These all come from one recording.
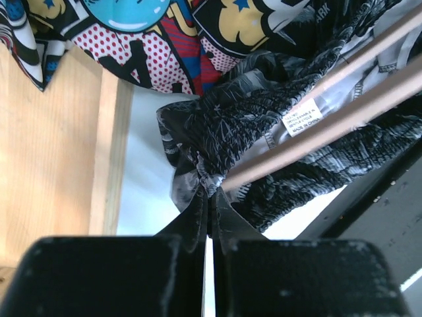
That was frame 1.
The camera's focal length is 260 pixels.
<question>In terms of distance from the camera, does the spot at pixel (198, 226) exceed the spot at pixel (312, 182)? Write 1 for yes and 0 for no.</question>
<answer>0</answer>
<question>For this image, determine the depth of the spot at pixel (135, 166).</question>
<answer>Approximately 308 millimetres.</answer>
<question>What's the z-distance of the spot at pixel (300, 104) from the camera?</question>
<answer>Approximately 248 millimetres.</answer>
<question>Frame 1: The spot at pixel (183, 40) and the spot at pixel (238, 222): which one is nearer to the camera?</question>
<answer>The spot at pixel (238, 222).</answer>
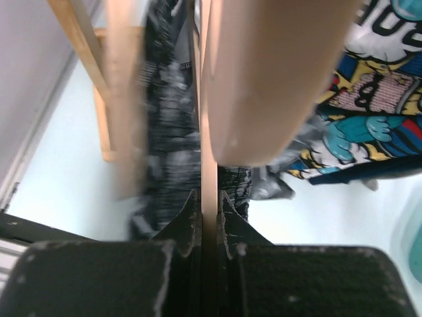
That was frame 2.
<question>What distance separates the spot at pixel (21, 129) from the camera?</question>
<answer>Approximately 452 millimetres.</answer>
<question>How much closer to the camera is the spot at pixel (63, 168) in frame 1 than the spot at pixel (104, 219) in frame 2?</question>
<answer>161 millimetres.</answer>
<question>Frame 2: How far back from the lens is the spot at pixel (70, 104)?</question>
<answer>Approximately 473 millimetres.</answer>
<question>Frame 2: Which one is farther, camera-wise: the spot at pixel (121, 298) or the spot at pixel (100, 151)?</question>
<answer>The spot at pixel (100, 151).</answer>
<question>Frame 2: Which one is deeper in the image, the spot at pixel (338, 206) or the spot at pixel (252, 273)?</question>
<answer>The spot at pixel (338, 206).</answer>
